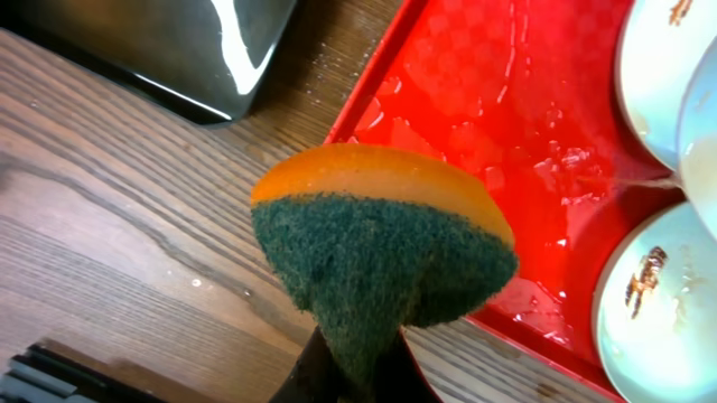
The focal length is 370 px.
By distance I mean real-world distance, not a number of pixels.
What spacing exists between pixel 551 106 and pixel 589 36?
0.054 metres

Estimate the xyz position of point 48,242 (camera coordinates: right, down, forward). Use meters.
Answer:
(-0.226, 0.029, 0.261)

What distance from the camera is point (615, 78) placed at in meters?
0.252

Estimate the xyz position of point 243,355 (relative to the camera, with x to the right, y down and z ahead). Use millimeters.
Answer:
(-90, 119, 282)

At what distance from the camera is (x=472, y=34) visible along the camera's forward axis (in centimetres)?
24.8

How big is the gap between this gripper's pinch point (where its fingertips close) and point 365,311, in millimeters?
28

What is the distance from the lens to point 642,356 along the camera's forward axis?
0.292 meters

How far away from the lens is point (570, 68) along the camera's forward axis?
0.254 metres

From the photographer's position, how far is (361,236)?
0.070 m

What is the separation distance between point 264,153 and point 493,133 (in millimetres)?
163

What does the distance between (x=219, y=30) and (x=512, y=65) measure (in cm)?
20.2

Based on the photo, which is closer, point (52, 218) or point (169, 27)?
point (169, 27)

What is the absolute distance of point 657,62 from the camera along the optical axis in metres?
0.249

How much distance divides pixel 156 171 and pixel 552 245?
297 mm

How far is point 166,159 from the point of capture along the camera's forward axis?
0.256 meters

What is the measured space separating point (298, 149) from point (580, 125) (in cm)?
20.4

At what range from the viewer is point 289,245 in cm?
7.4

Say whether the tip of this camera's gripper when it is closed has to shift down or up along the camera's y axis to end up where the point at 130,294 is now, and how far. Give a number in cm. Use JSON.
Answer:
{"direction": "down", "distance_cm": 3.5}

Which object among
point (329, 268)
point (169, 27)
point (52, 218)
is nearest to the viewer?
point (329, 268)

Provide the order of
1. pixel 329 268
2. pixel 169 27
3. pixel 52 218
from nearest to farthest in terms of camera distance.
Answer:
pixel 329 268
pixel 169 27
pixel 52 218

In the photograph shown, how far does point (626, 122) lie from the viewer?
0.254 meters

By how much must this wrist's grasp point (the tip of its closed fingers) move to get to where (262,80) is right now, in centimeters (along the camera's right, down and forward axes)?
(-6.0, -11.1, 13.3)

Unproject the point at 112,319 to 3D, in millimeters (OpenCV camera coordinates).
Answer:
(-187, 88, 272)

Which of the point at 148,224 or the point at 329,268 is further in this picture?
the point at 148,224

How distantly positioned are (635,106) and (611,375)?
207 millimetres

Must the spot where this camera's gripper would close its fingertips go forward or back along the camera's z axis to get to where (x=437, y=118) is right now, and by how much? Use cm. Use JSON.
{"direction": "forward", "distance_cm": 16.1}
